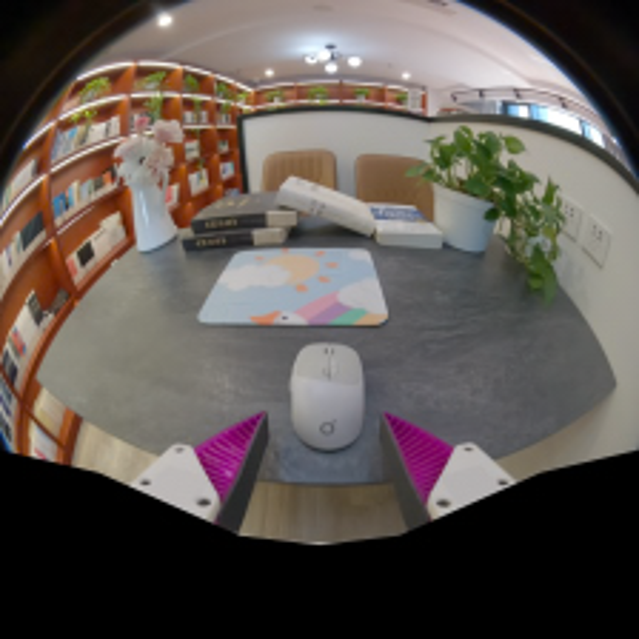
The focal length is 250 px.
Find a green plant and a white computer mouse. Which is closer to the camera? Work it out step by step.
Green plant: at (474, 164), depth ≈ 30.7 cm
White computer mouse: at (326, 380), depth ≈ 19.4 cm
Compare the depths: 19.4 < 30.7
Closer to the camera: white computer mouse
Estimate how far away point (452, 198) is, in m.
0.404
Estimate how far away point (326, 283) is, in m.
0.364
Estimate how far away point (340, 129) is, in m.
1.124
